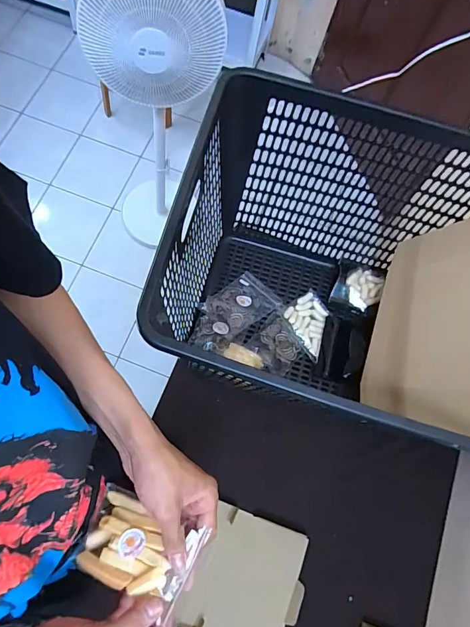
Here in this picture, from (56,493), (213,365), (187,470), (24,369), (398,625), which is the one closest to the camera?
(24,369)

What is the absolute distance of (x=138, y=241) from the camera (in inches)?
67.14

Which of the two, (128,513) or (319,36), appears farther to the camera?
(319,36)

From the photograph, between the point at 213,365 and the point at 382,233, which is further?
the point at 382,233

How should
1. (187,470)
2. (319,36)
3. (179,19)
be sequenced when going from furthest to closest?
(319,36) → (179,19) → (187,470)

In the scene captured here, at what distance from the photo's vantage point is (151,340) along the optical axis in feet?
1.362

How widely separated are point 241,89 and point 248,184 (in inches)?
6.64

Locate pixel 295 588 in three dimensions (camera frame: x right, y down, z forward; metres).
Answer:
(0.093, 0.437, 0.591)

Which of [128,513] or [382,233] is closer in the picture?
[128,513]

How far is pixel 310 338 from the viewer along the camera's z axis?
76.9 centimetres

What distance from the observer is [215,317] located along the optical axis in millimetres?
738

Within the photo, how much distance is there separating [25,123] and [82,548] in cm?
211.9

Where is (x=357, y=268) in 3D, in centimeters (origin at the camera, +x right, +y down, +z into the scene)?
(23.5, -8.1, 82.6)

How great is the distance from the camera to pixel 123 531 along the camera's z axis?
375 millimetres

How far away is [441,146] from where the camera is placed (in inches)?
24.71

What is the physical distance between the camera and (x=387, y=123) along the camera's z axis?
610 millimetres

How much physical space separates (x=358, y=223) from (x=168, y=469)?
1.959 feet

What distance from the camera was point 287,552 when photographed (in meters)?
0.605

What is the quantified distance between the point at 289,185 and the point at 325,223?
0.358 feet

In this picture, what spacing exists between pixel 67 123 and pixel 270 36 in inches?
46.37

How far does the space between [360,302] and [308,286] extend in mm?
102

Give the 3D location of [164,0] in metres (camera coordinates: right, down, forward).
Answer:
(-0.156, -0.642, 0.876)

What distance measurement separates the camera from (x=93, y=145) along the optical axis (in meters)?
1.919
